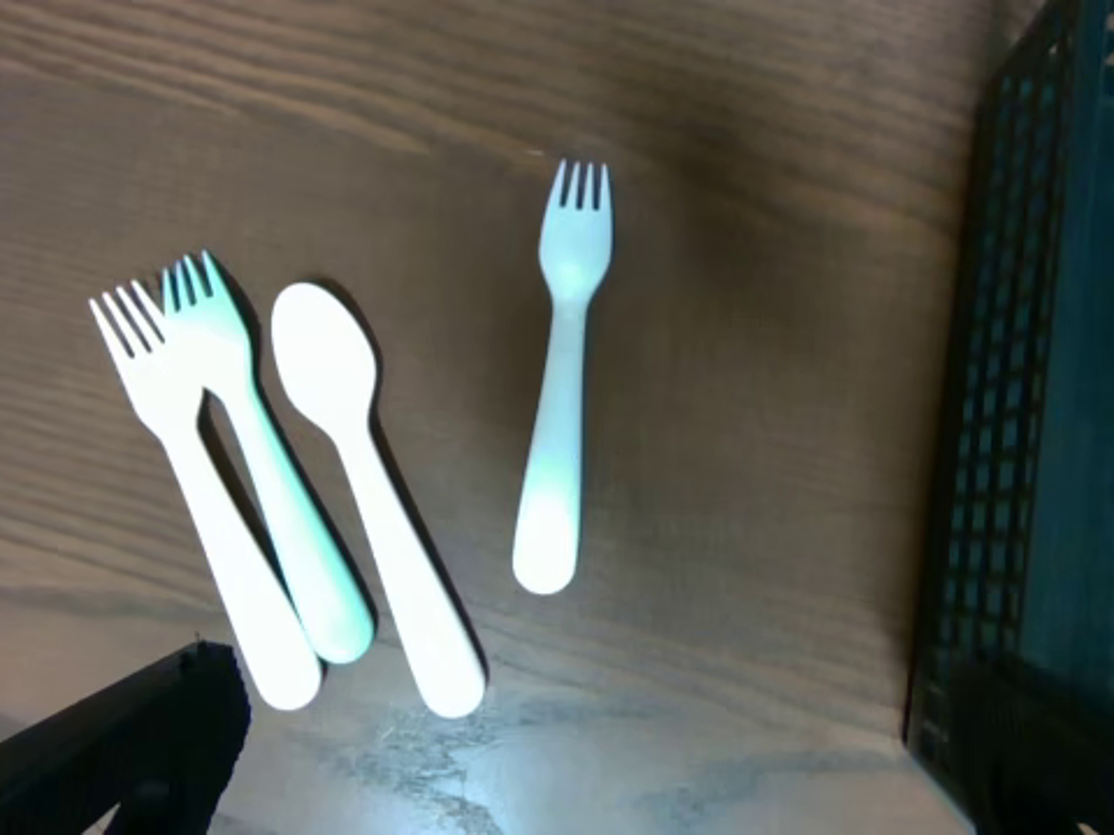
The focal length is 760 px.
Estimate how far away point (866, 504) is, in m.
0.273
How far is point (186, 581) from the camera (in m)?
0.265
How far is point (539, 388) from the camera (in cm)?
27.7
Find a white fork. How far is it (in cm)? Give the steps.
Pixel: (163, 390)
Opposite edges: (119, 289), (302, 705)
Size in pixels = √((302 - 119)² + (705 - 289)²) = 454 px
True size ≈ 16.6 cm
Depth = focal length × true size / size in pixels = 760 × 16.6 / 454 = 27.8 cm
